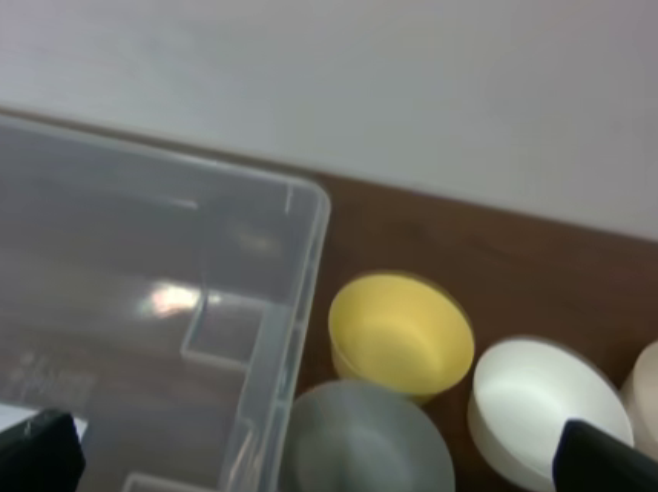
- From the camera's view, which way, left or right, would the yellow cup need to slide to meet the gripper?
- left
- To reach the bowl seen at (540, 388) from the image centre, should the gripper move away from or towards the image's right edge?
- towards
